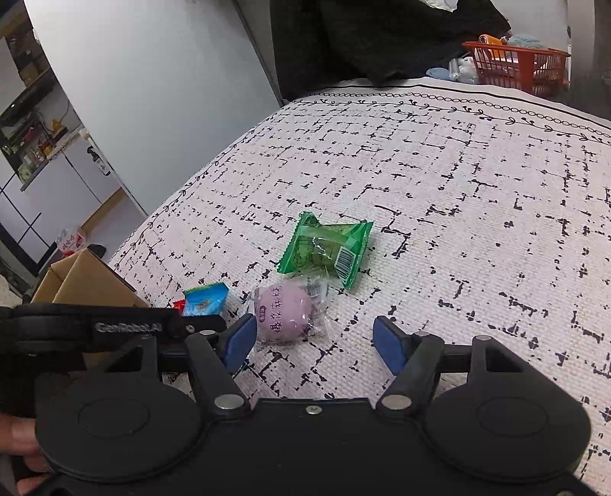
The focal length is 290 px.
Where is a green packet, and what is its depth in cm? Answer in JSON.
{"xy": [332, 247], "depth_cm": 19.1}
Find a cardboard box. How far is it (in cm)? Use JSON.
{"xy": [79, 279], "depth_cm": 18.6}
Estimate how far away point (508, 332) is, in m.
0.123
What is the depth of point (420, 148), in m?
0.258
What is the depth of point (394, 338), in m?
0.105
